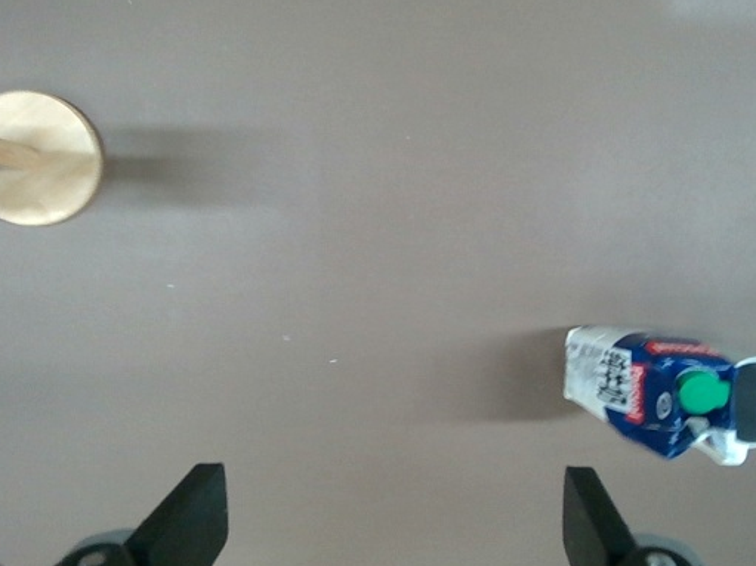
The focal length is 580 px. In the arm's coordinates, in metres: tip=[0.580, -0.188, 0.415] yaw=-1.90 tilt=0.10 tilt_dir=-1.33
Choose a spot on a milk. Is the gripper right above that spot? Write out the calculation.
Milk: at (642, 387)
Spot straight below the gripper: (387, 331)
Offset right in the image ≈ 0.194 m
Offset up in the image ≈ -0.031 m
Image right, in the arm's axes = (cos(yaw), sin(yaw)) = (cos(-1.90), sin(-1.90)) = (-0.323, -0.946)
Image up, in the arm's axes = (-sin(yaw), cos(yaw)) = (0.946, -0.323)
Move = offset right × image right + offset up × image up = 0.194 × (-0.323, -0.946) + (-0.031) × (0.946, -0.323) = (-0.092, -0.174) m
Target = tip + move = (0.580, -0.188) + (-0.092, -0.174) = (0.488, -0.362) m
Distance to move = √((-0.092)² + (-0.174)²) = 0.197 m
Lined up (within 0.02 m)? 0.197 ≥ 0.02, so no
